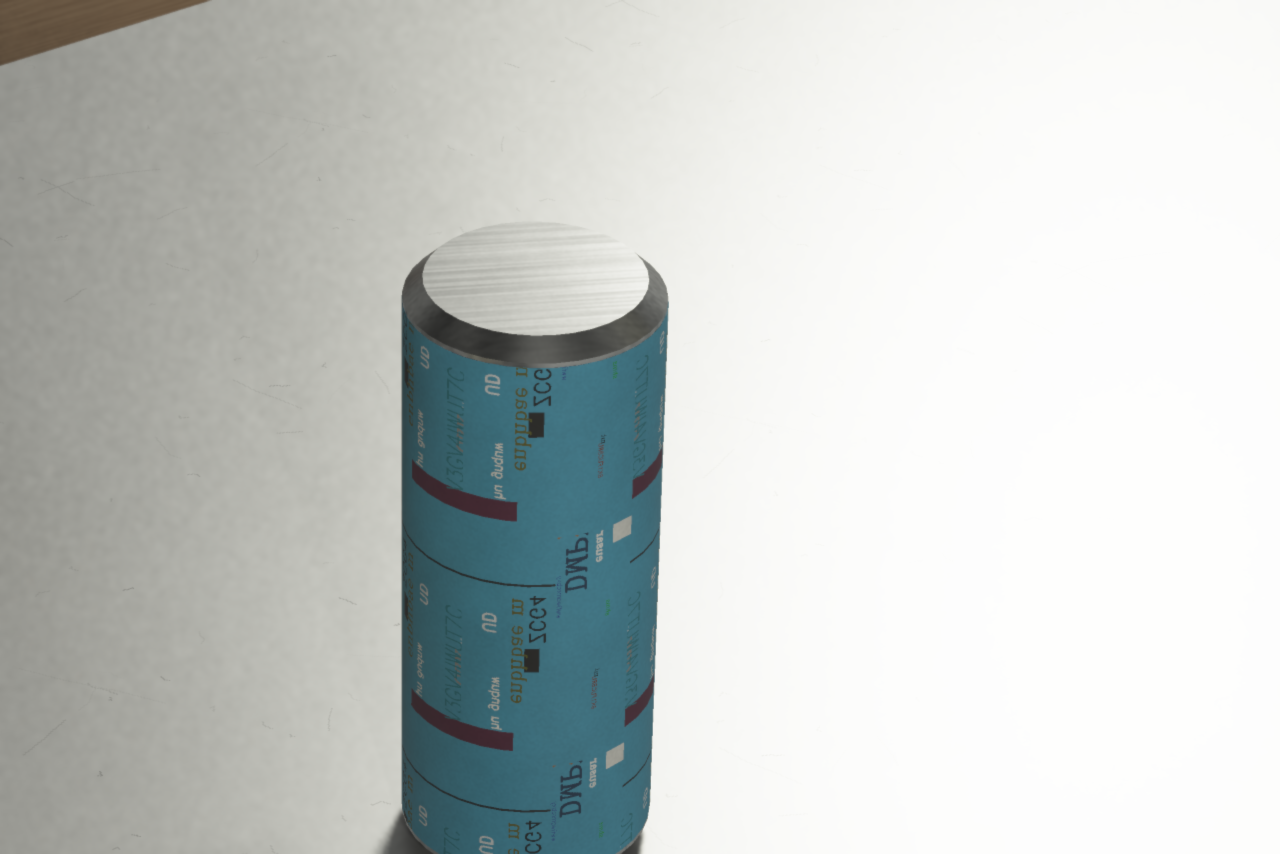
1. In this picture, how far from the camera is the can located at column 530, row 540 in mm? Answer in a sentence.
It's about 894mm away.
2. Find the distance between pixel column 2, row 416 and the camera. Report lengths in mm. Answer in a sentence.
I'd say 1094mm.
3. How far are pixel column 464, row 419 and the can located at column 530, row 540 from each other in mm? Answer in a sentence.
It comes to 29mm.
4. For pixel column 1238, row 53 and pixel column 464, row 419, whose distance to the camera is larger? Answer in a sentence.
Pixel column 1238, row 53 sits farther back.
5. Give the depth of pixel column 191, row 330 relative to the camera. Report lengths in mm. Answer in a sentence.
It's 1131mm away.
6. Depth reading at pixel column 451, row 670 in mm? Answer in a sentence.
I'd say 917mm.
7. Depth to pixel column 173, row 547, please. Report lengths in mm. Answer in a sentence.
Its depth is about 1048mm.
